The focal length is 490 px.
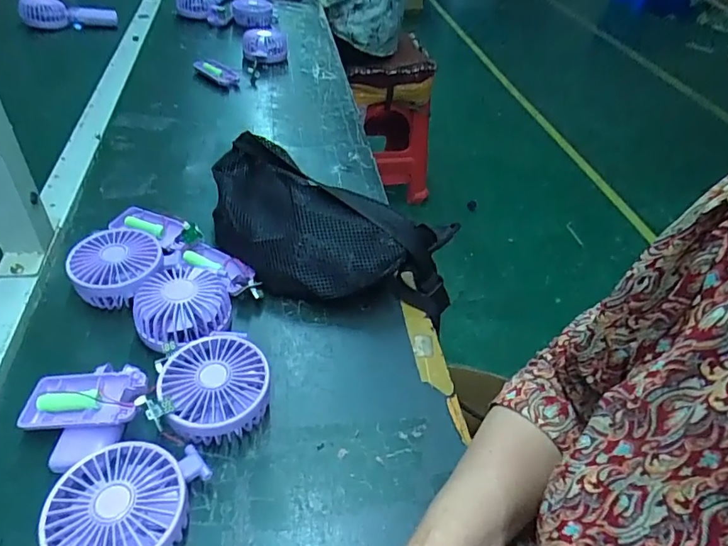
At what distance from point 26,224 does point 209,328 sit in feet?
0.753

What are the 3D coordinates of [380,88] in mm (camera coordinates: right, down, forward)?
(58, -645, 1712)

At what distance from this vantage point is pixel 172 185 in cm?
65.6

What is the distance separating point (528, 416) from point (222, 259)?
351 mm

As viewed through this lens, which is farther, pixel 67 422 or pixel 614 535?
pixel 67 422

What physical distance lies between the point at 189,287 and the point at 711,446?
0.404m

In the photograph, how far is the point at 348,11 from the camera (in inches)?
56.22

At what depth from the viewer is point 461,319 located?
5.188 feet

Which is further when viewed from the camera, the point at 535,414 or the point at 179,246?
the point at 179,246

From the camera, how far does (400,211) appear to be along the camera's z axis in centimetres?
184.9

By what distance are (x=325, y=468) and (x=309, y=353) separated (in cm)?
11.3

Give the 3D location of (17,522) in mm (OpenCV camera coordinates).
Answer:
(-247, 178, 345)

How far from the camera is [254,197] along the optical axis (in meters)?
0.577

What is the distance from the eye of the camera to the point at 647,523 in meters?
0.220

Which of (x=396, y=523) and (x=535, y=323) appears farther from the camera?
(x=535, y=323)

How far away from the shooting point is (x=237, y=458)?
38.9 centimetres

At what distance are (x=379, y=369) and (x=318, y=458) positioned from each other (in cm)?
10.3

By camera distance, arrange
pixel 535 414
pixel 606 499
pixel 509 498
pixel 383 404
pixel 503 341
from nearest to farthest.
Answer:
1. pixel 606 499
2. pixel 509 498
3. pixel 535 414
4. pixel 383 404
5. pixel 503 341

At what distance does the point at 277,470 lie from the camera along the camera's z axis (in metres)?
0.385

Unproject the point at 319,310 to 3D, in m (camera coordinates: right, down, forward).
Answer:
(-0.047, 0.039, 0.513)

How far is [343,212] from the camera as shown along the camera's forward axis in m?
0.503

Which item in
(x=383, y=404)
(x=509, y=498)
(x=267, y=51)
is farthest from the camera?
(x=267, y=51)

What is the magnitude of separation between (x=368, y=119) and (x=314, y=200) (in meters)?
1.328
